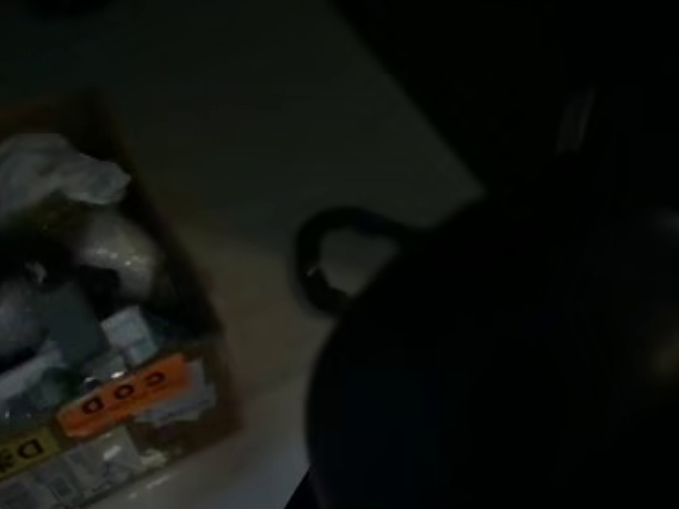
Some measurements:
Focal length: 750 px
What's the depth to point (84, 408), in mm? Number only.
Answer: 663
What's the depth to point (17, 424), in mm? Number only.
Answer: 643
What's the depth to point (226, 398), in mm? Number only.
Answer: 756
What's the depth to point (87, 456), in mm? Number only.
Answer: 708
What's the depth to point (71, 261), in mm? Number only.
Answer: 763
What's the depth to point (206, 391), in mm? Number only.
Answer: 733
